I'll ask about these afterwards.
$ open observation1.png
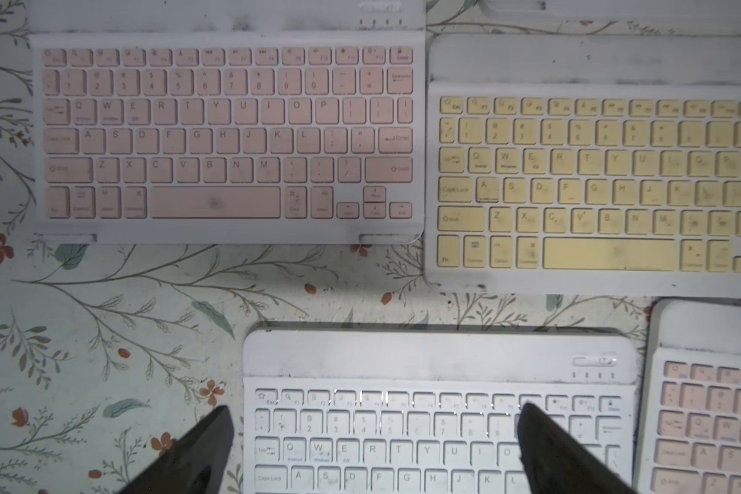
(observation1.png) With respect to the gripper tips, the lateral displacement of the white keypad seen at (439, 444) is 4.3 centimeters to the right.
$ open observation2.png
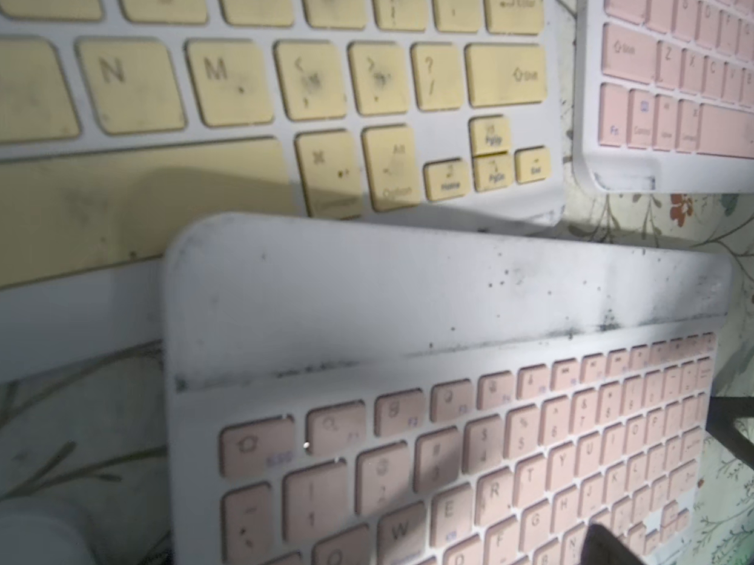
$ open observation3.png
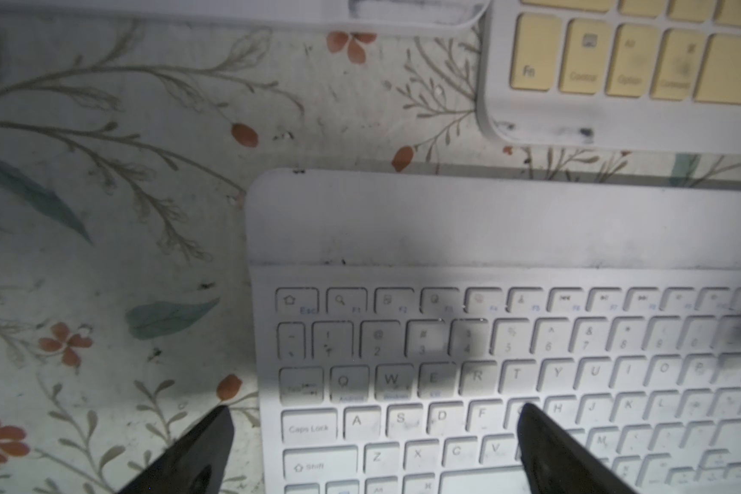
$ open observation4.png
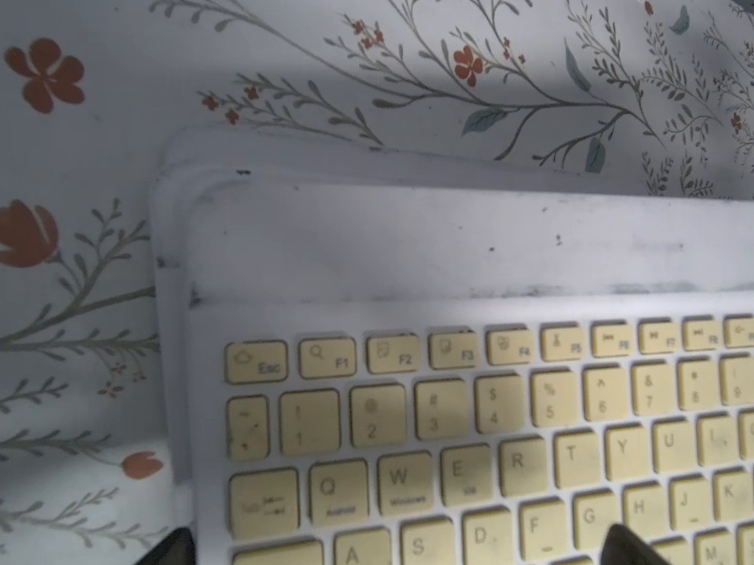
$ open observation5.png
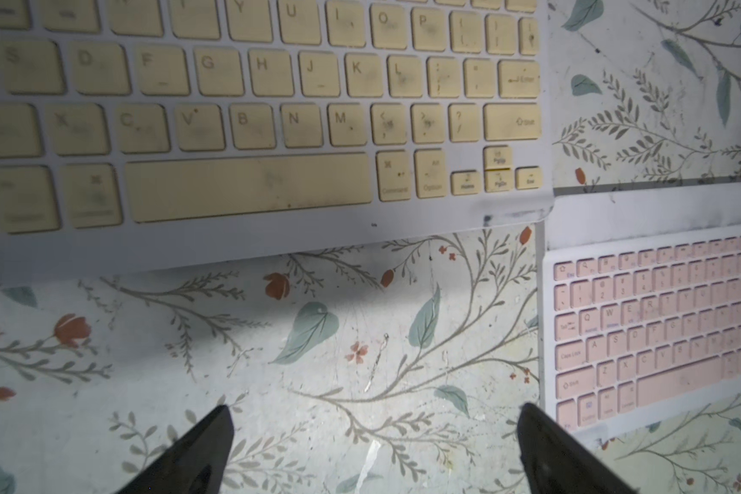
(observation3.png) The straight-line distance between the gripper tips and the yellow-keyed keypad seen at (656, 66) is 14.3 centimeters.
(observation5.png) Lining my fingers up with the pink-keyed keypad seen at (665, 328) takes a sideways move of 20.1 centimeters to the right.
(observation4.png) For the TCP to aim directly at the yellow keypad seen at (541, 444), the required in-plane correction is 4.0 centimeters to the right and 0.6 centimeters up.
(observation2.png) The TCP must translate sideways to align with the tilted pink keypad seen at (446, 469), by 1.3 centimeters to the right.
